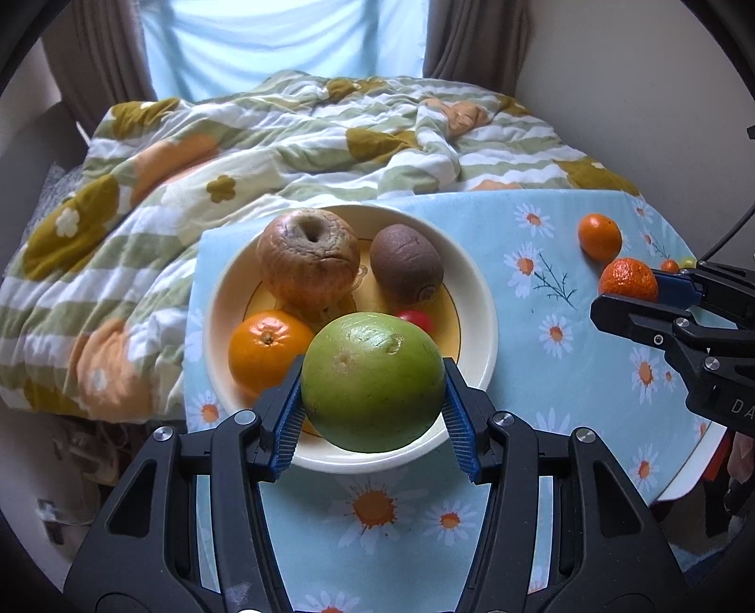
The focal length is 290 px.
[request] Could you tell me whether the kiwi would fit into a gap 23 millimetres wide? (yes/no)
[reply] No
[request] Planning a pinch grasp: is the wrinkled brown apple at pixel 307,250 narrower than the 28 millimetres finger gap? (yes/no)
[reply] No
[request] What distance is there between the kiwi at pixel 407,267 and the green apple at pixel 373,371? Answer in a sentence.
[reply] A straight line from the kiwi at pixel 407,267 to the green apple at pixel 373,371 would be 124 millimetres long.
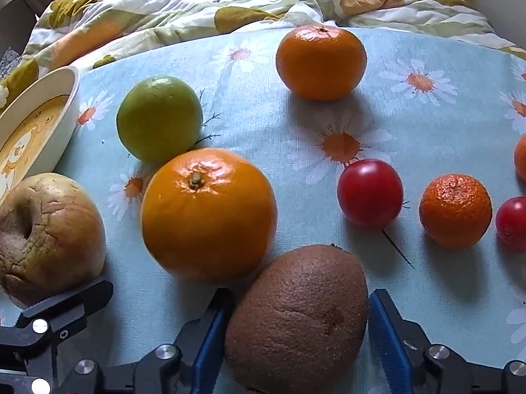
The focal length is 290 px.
[request] Could you tell me whether the red cherry tomato at pixel 370,188 would fit into a gap 40 millimetres wide? (yes/no)
[reply] Yes
[request] What distance is there between the kiwi at pixel 294,333 and the red cherry tomato at pixel 370,188? Answer in a sentence.
[reply] A straight line from the kiwi at pixel 294,333 to the red cherry tomato at pixel 370,188 would be 68 millimetres long.
